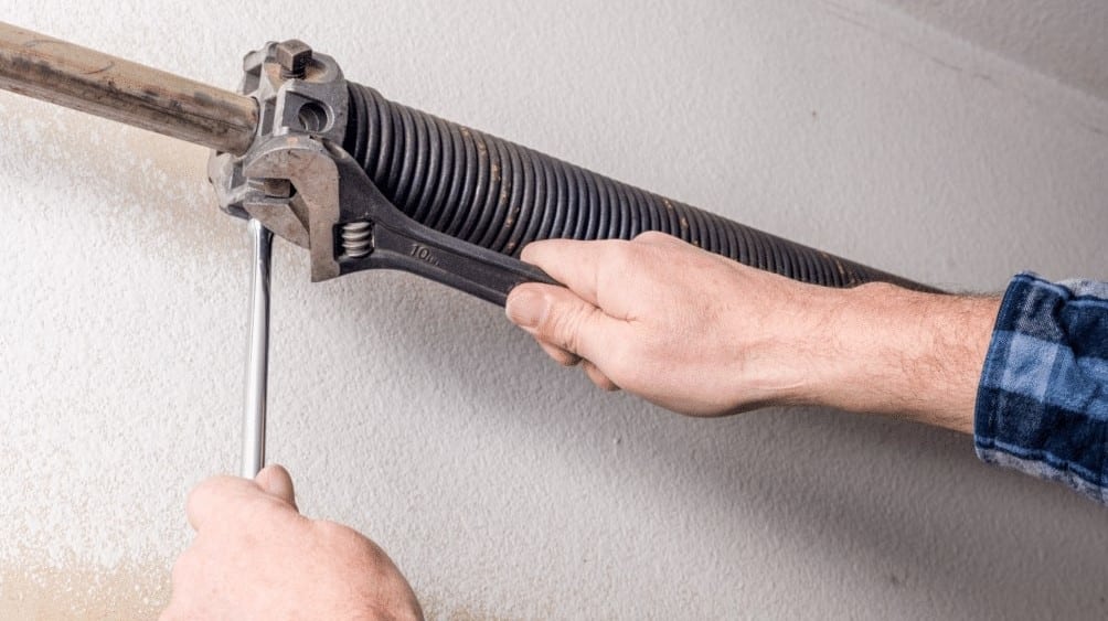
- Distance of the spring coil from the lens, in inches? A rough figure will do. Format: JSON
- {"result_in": 35}
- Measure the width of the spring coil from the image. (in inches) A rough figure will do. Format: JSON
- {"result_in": 2}
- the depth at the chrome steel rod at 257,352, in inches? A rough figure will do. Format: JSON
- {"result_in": 33}
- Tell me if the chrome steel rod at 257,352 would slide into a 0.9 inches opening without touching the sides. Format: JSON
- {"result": true}
